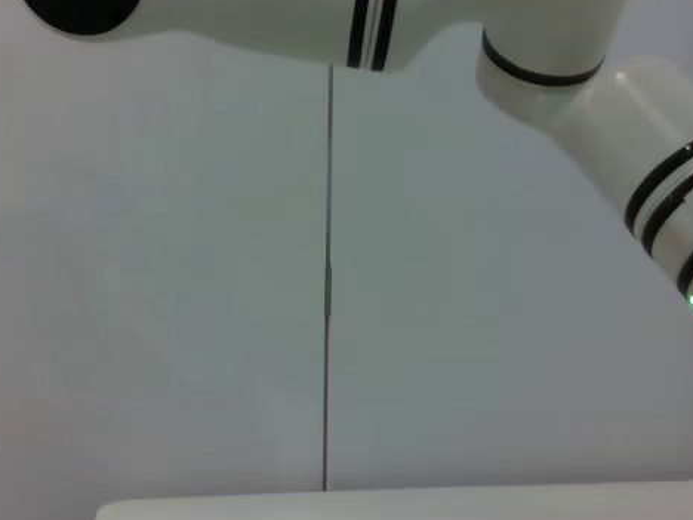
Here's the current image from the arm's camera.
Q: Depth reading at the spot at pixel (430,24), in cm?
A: ~40.9 centimetres.
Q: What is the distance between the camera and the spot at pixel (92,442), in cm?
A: ~76.9 centimetres.
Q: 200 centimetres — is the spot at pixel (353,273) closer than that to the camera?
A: Yes.
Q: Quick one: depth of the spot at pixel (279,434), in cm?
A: ~79.9 centimetres.
